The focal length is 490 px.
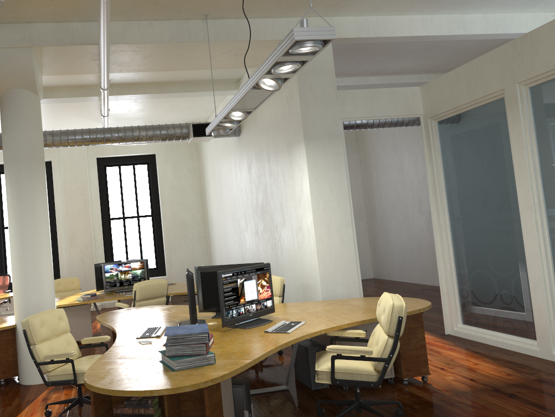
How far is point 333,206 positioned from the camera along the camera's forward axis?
6.77 m

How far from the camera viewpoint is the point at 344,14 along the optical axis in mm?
6959

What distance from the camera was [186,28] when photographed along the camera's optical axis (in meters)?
6.27

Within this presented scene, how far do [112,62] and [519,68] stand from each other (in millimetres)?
4872

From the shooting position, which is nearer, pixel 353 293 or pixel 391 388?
pixel 391 388

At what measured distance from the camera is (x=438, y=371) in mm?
5534

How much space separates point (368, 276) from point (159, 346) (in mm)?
11206

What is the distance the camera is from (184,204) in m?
13.0

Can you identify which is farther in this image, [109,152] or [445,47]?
[109,152]

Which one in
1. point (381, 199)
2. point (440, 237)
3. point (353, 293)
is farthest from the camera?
point (381, 199)

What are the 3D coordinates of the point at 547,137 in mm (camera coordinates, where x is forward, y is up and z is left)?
(5687, 726, -2716)

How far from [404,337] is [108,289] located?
5.36m

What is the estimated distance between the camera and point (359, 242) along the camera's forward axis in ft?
48.0

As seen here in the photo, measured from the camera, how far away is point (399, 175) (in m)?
13.1

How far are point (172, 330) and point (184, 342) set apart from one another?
0.17 m

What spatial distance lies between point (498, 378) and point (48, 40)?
20.2 feet

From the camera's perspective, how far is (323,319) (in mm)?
4831

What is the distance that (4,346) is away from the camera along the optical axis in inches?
221

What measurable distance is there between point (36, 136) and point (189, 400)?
13.7ft

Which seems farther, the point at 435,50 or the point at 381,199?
the point at 381,199

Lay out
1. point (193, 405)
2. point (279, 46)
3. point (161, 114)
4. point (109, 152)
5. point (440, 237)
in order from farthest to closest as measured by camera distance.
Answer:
1. point (109, 152)
2. point (161, 114)
3. point (440, 237)
4. point (279, 46)
5. point (193, 405)

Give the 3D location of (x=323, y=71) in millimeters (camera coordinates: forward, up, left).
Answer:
(6872, 1850, -594)

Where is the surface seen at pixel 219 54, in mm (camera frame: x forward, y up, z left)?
(6881, 2162, 810)
